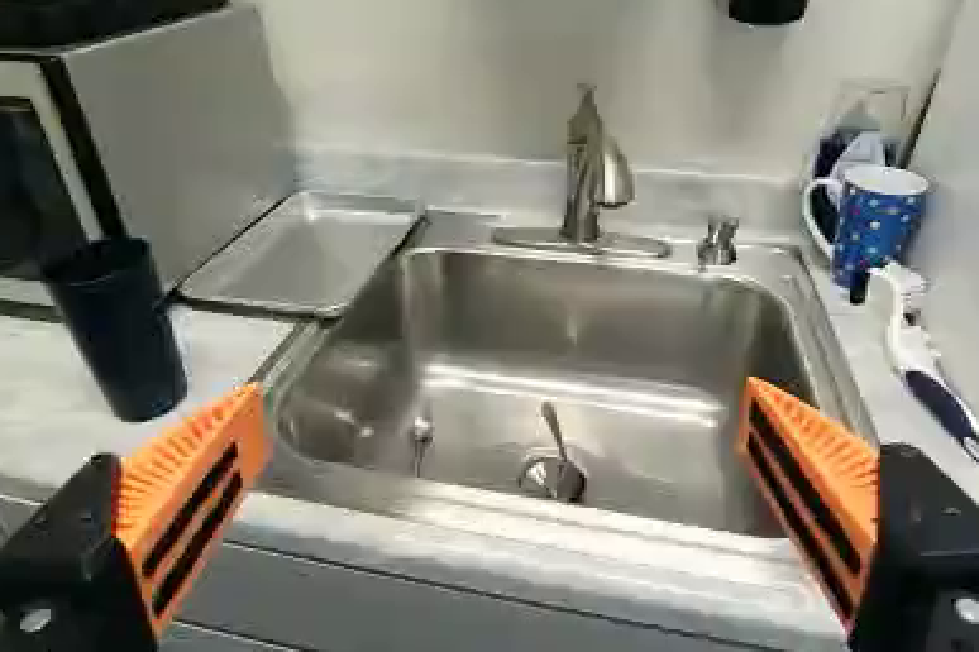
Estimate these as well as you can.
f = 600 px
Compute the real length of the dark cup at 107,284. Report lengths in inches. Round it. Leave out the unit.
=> 7
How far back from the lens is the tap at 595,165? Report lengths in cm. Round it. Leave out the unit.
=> 65
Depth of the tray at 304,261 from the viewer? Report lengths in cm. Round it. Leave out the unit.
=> 86
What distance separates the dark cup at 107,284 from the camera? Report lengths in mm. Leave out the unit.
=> 515
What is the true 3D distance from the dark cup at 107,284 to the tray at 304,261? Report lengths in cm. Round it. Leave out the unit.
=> 35
